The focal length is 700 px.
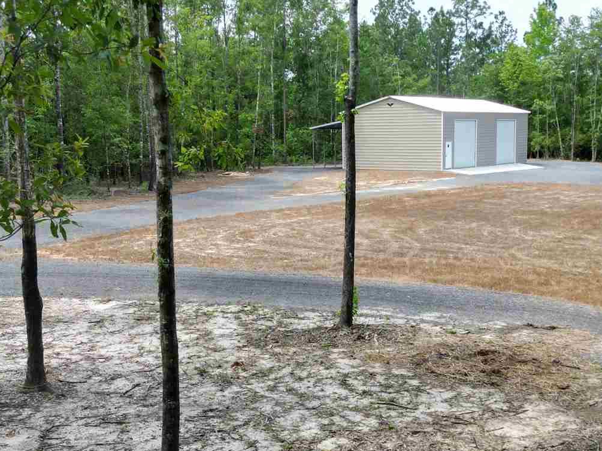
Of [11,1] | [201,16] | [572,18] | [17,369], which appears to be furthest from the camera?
[572,18]

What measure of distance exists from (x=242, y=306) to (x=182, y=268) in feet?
11.7

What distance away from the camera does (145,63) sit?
451 centimetres

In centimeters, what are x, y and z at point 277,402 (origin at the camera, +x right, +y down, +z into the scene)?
(-24, 189, 749)

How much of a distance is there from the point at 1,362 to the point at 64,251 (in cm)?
813

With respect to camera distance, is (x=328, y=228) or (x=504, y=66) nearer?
(x=328, y=228)

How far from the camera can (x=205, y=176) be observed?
127 ft

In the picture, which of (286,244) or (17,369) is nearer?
(17,369)

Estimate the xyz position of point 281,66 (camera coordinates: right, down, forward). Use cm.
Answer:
(-118, -1058, 4674)

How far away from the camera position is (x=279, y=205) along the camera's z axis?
83.5 ft

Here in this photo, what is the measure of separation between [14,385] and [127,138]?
969 inches

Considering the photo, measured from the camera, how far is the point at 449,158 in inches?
1456

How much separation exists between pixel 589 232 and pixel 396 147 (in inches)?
783

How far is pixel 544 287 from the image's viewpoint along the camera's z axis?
12.9 m

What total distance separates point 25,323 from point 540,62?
5365 centimetres

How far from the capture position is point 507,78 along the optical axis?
56951mm

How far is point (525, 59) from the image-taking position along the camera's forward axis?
57.4 meters

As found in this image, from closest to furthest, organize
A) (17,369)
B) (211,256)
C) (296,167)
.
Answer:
(17,369) < (211,256) < (296,167)

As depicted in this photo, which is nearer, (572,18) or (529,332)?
(529,332)

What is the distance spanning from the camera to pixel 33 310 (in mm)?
7987

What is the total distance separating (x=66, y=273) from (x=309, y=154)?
36635mm

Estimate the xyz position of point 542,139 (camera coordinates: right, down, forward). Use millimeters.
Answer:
(19640, -7026, 54938)

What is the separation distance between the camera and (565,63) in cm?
5300
